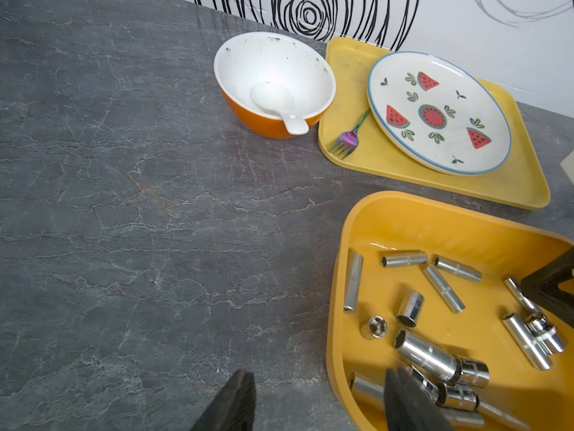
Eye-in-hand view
Question: Someone facing the camera is told to glance toward the white blue-rimmed plate at 439,114. With 12 o'clock straight ahead, should they glance nearer 3 o'clock or 9 o'clock?
(1) 3 o'clock
(2) 9 o'clock
Answer: 2

Question: Suppose a robot drags the white blue-rimmed plate at 439,114 a little to the right. Relative to the image, is that toward the centre or away from the centre?
(1) away from the centre
(2) toward the centre
Answer: 1

